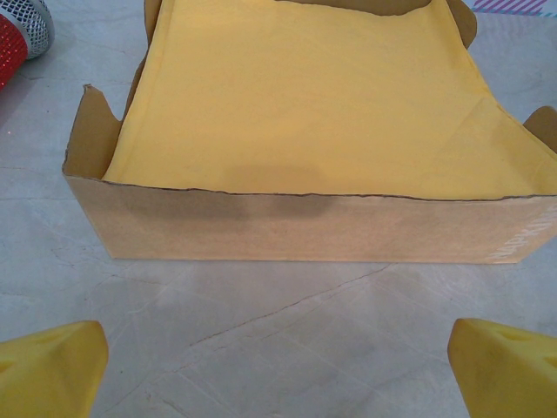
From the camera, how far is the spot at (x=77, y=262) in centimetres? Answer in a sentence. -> The spot at (x=77, y=262) sits about 15.5 cm away.
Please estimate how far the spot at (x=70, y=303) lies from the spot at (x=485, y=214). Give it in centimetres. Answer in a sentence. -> They're about 17.3 cm apart.
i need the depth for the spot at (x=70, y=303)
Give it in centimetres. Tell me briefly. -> About 14.3 cm.
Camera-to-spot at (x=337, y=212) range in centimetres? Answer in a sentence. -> The camera is 12.6 cm from the spot at (x=337, y=212).
